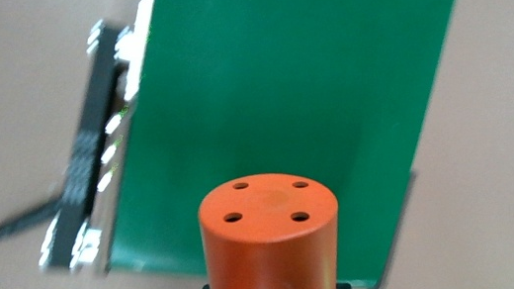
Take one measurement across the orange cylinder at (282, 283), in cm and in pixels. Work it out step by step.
Physical span ≈ 4.0 cm
Opposite edges: (210, 283), (335, 283)
Apparent span = 335 − 210 = 125 px
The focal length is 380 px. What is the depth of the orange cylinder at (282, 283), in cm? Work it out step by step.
Depth = focal length × physical span ÷ apparent span = 380 × 4.0 ÷ 125 = 12.2 cm
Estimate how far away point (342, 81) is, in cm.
19.8
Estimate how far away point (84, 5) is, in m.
0.219
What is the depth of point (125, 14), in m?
0.225
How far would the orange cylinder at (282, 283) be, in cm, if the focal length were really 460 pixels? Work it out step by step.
Depth = focal length × physical span ÷ apparent span = 460 × 4.0 ÷ 125 = 14.7 cm
